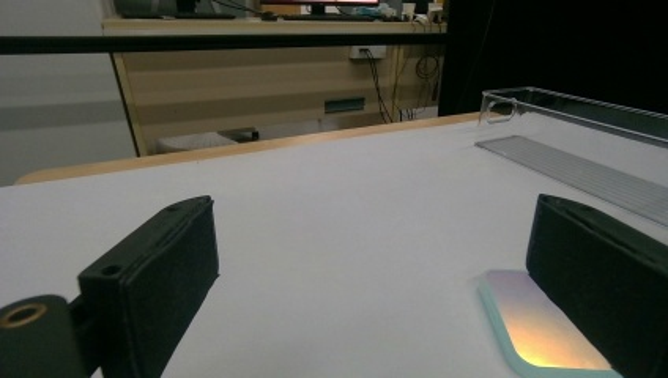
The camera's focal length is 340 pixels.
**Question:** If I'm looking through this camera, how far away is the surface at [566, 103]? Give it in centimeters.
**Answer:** 43.8 centimeters

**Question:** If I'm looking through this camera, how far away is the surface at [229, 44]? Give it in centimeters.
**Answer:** 103.0 centimeters

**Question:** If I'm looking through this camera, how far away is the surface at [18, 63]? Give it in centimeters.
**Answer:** 106.1 centimeters

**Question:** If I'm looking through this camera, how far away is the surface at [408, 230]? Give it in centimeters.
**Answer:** 28.5 centimeters

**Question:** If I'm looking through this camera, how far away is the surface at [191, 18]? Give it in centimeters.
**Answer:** 146.6 centimeters

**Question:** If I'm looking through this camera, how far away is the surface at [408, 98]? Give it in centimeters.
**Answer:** 176.4 centimeters

